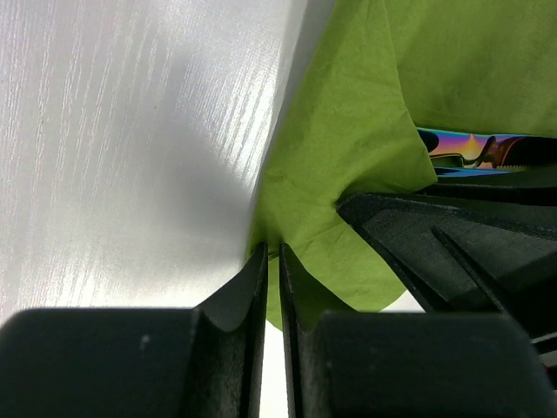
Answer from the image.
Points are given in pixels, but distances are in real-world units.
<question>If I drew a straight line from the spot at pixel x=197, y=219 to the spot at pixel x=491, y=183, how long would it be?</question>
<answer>About 0.114 m</answer>
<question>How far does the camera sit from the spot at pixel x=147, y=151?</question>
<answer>About 0.110 m</answer>
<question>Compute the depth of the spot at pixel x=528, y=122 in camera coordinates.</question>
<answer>About 0.184 m</answer>
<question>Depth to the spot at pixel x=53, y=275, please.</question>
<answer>About 0.118 m</answer>
